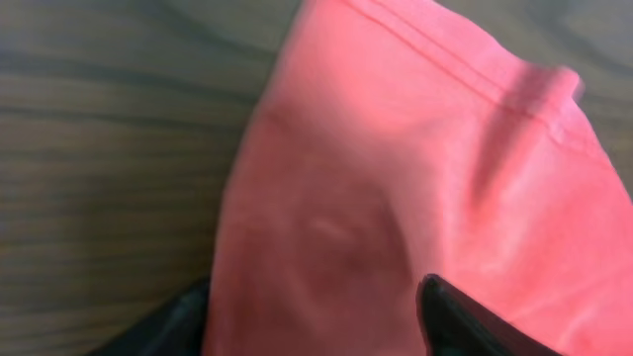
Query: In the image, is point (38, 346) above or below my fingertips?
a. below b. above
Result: a.
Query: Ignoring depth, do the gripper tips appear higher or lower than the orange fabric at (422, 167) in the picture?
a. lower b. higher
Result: a.
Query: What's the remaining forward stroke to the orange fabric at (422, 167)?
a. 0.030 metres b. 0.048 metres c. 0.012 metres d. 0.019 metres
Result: b.
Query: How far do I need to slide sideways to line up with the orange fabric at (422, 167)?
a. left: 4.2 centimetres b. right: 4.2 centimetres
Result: b.
